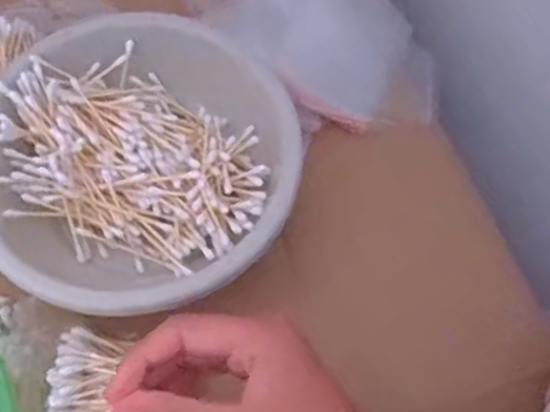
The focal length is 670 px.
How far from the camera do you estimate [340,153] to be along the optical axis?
482 mm

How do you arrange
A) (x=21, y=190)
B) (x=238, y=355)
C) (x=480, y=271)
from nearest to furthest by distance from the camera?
(x=238, y=355) < (x=21, y=190) < (x=480, y=271)

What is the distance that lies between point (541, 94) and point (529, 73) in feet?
0.060

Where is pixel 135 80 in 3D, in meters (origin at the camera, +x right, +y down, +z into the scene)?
(-0.097, -0.087, 0.452)

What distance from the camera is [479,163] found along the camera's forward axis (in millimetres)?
597

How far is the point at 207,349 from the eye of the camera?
290 mm

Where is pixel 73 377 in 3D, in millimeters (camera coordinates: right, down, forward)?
(-111, 94, 364)

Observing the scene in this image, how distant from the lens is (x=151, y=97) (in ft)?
1.477

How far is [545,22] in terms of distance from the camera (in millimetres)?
480

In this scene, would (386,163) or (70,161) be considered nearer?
(70,161)

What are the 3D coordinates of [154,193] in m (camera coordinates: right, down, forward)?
(-0.075, -0.007, 0.409)

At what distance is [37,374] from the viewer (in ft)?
1.236

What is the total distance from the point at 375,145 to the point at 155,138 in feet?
0.518

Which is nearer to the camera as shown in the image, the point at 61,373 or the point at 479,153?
the point at 61,373

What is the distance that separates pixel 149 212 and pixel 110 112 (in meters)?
0.071

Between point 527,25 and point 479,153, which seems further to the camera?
point 479,153

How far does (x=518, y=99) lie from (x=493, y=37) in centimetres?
5.3

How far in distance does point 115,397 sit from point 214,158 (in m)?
0.175

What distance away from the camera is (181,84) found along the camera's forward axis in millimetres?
459

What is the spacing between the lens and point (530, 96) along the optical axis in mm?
524

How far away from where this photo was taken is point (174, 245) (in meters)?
0.409

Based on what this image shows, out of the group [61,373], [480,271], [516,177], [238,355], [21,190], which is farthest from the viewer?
[516,177]

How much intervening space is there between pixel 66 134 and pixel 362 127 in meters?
0.204
